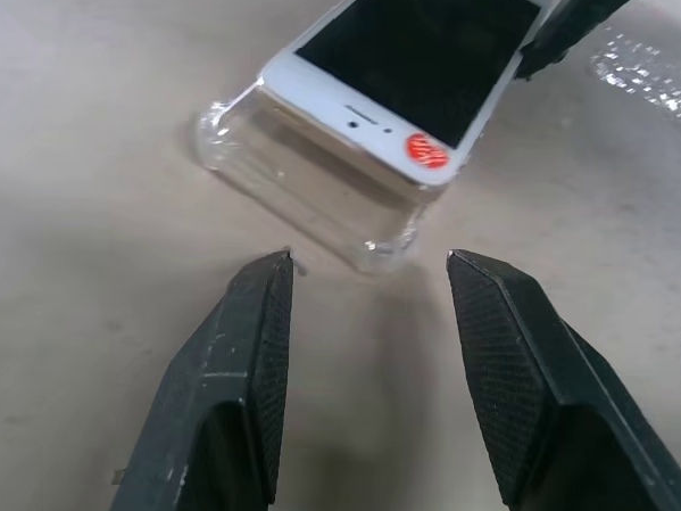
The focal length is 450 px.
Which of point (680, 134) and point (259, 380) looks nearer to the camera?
point (259, 380)

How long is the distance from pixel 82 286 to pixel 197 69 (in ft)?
0.230

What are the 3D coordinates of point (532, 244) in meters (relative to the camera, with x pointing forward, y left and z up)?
(0.127, -0.054, 0.003)

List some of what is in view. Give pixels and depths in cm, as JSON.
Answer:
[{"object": "case", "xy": [313, 197], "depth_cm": 11.7}]

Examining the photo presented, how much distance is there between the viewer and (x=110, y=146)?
0.353ft

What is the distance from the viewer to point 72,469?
75mm

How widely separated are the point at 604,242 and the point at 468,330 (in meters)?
0.062

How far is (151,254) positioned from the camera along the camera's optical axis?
0.097 metres

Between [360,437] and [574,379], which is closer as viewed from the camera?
[574,379]

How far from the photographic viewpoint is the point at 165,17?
5.23 inches

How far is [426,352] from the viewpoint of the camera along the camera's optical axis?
101 millimetres

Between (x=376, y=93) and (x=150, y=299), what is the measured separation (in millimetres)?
78

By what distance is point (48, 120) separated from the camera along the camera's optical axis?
106mm

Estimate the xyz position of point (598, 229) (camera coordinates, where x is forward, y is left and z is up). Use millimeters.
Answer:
(137, -79, 8)

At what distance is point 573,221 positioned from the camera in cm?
13.6

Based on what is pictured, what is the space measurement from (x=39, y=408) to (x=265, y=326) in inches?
1.74

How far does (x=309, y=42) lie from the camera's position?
125 millimetres
